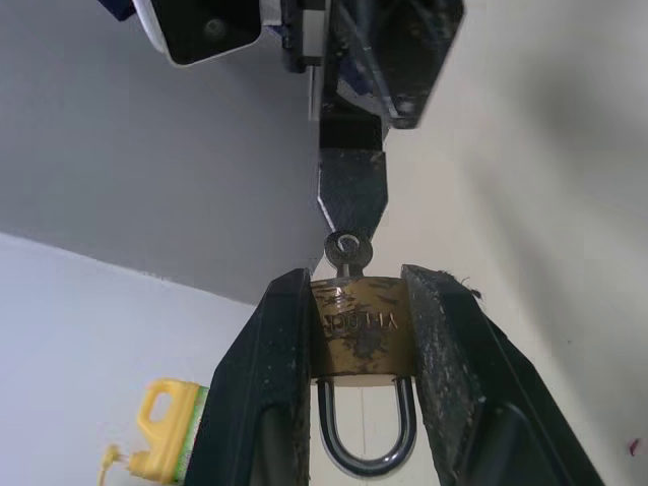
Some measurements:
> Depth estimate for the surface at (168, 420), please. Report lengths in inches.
The camera is 20 inches from the surface at (168, 420).
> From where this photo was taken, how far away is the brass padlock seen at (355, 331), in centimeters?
8 centimeters, roughly.
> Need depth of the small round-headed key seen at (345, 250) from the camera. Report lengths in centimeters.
The small round-headed key seen at (345, 250) sits about 11 centimeters away.
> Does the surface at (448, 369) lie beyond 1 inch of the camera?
yes
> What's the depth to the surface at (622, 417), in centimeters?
Close to 15 centimeters.
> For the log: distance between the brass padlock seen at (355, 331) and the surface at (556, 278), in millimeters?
~167 millimeters
